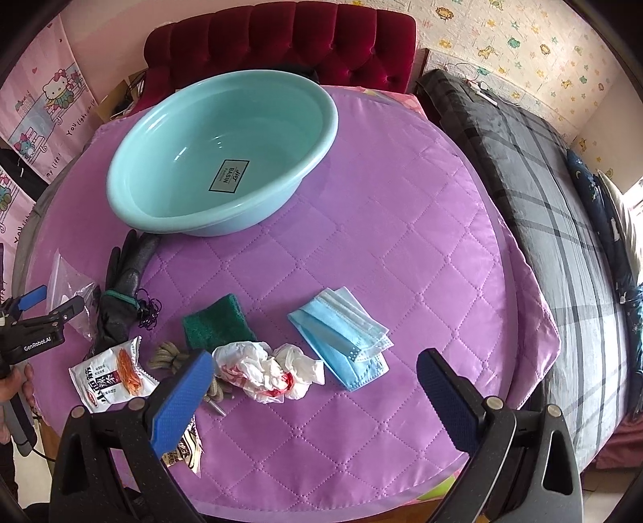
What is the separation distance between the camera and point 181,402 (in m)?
0.076

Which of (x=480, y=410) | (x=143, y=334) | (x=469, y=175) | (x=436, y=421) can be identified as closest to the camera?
(x=480, y=410)

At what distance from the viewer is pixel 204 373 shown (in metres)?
0.098

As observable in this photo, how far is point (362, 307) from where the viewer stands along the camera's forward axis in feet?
0.788

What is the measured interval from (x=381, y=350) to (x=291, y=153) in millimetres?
257

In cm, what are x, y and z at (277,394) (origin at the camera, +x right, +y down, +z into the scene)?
(-3.1, 9.2, 18.1)

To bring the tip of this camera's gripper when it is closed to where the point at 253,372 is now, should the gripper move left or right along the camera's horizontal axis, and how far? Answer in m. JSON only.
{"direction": "left", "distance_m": 0.049}

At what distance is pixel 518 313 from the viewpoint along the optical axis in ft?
0.773

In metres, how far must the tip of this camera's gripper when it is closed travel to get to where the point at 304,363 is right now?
0.074

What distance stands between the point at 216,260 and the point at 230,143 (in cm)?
18.5

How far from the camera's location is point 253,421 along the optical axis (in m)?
0.206

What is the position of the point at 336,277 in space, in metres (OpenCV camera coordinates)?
(0.019, -0.002, 0.251)

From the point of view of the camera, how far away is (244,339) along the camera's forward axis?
219 mm

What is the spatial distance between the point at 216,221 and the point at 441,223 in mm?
249

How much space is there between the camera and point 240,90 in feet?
0.866

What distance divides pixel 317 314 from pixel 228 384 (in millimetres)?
105

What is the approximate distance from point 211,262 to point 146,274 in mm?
93

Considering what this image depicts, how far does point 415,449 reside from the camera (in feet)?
0.639

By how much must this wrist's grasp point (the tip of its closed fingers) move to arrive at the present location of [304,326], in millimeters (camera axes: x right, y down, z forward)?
(-12, 4, 81)

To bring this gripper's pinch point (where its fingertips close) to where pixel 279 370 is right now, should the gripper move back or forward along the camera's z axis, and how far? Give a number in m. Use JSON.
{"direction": "forward", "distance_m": 0.056}

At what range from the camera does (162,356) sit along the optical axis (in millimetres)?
199

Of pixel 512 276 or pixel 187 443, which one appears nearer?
pixel 187 443

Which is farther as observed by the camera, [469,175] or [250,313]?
[469,175]

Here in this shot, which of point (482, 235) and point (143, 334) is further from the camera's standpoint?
point (482, 235)

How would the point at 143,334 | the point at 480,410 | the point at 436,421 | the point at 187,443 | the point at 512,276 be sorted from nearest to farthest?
1. the point at 480,410
2. the point at 187,443
3. the point at 436,421
4. the point at 143,334
5. the point at 512,276

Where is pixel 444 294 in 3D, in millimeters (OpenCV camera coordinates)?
(138, 17, 243)

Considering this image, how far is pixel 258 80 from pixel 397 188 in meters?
0.246
